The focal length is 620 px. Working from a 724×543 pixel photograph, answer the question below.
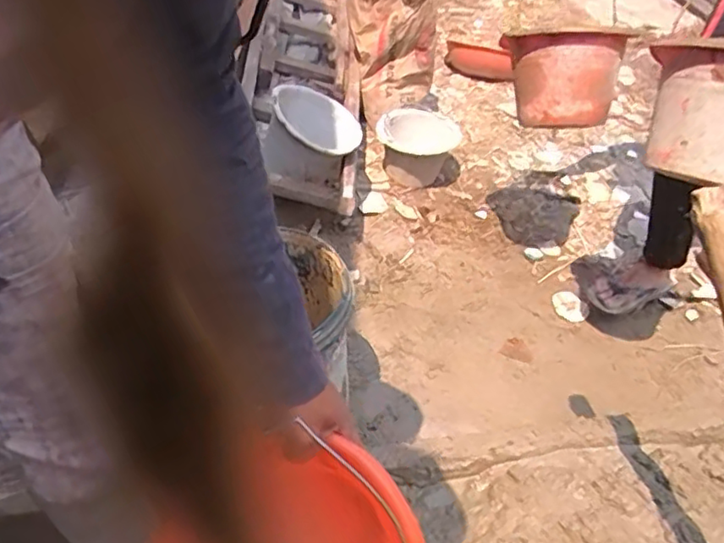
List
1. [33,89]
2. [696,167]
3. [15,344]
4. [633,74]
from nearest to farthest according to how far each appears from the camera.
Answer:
1. [33,89]
2. [15,344]
3. [696,167]
4. [633,74]

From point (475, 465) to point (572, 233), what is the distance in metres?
0.921

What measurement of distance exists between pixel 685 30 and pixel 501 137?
1.013 m

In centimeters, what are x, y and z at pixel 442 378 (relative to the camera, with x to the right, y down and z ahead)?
(17.2, 22.8, 131.6)

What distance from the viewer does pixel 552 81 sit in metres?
1.260

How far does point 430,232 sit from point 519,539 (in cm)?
97.3

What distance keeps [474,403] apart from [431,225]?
2.071 feet

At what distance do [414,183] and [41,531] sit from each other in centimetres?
132.6

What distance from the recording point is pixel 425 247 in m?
1.672

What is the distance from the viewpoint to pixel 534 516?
928mm

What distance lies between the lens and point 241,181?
1.536ft

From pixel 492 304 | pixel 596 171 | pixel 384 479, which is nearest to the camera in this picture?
pixel 384 479

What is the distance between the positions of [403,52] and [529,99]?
832 mm

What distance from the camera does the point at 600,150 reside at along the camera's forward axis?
205.8 cm

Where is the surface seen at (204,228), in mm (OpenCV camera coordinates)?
(-121, -33, 475)

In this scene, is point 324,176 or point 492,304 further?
point 324,176

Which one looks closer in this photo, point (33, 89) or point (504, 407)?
point (33, 89)

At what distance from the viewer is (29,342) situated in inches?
24.77

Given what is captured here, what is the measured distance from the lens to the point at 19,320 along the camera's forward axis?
616 millimetres

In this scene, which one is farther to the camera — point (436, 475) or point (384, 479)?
point (436, 475)

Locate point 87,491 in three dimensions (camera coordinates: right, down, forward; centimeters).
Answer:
(-33.7, 27.1, 75.9)

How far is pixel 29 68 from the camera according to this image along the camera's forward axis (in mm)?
286

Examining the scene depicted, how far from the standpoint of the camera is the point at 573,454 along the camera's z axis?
40.73 inches
